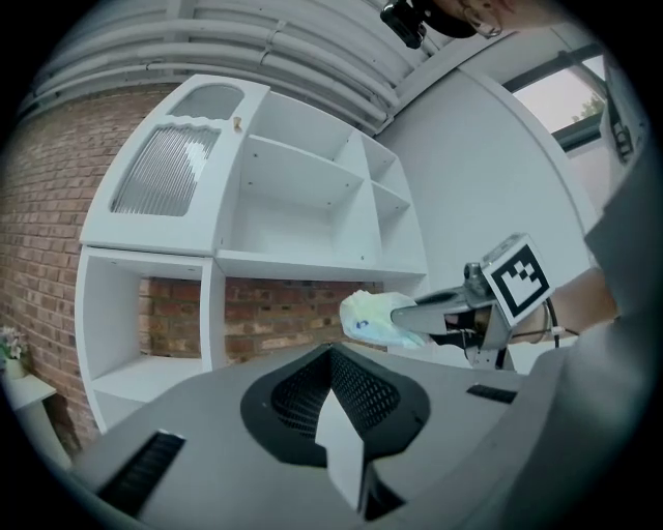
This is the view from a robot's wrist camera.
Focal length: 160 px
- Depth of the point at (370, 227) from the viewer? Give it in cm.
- ~47.9 cm
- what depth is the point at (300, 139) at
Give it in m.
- ~0.594 m
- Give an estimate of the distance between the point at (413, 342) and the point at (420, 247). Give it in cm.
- ~54.7 cm
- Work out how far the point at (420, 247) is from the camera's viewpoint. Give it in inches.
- ~24.4 in
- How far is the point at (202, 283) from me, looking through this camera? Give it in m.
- ~0.215 m
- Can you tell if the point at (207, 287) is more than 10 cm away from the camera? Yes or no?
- yes
